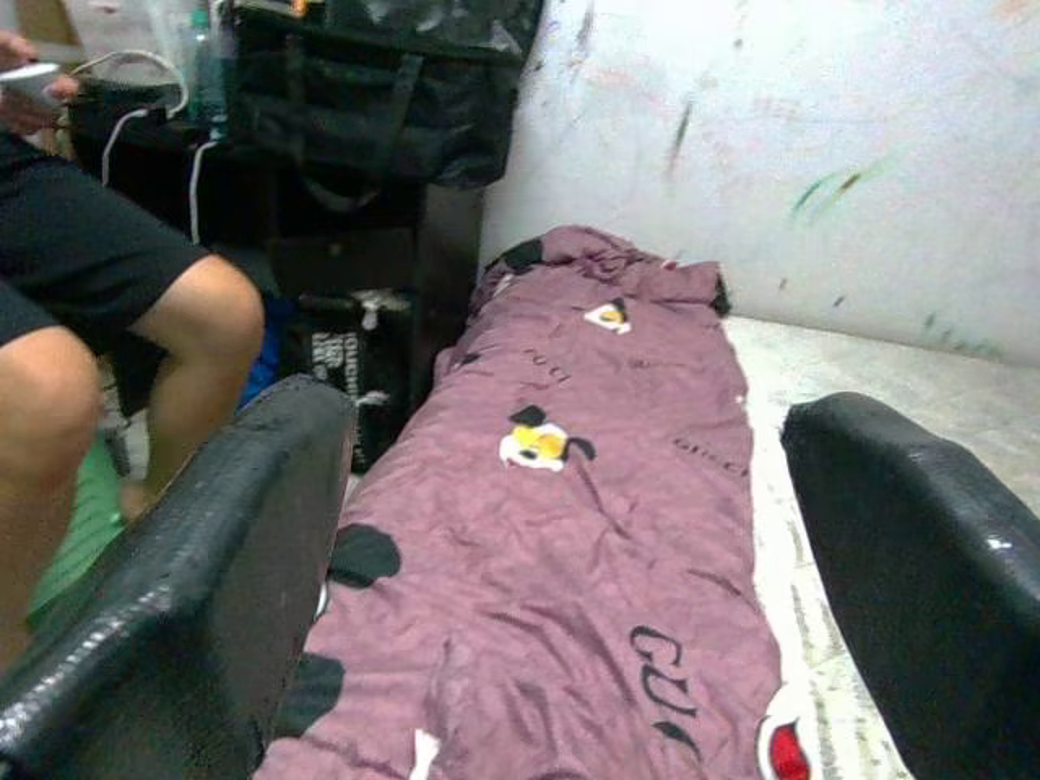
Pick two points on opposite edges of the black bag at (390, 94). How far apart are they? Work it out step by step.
Actual size ≈ 48.0 cm
Edge pixels: (229, 94), (515, 94)
Apparent size = 515 - 229 = 286 px
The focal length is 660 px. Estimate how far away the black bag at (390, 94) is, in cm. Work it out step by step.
Distance from the camera = focal length × actual size / apparent size = 660 × 48.0 / 286 = 110.8 cm
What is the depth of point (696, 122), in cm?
133.9
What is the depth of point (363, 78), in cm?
102.8
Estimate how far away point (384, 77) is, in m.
1.021
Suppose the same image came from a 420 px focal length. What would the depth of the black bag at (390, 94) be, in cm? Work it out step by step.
Distance from the camera = focal length × actual size / apparent size = 420 × 48.0 / 286 = 70.5 cm
